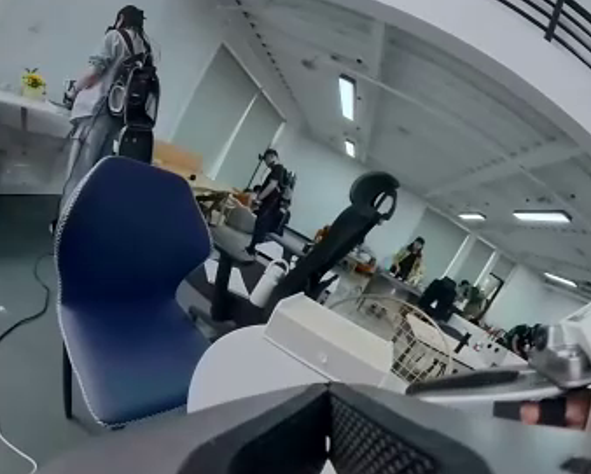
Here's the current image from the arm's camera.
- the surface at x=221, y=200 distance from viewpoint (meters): 3.9
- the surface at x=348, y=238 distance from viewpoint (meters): 1.0
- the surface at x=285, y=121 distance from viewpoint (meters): 5.0
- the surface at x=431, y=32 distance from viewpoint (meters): 1.4
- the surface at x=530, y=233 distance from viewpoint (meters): 3.8
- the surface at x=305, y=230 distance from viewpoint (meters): 5.1
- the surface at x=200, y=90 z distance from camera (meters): 3.3
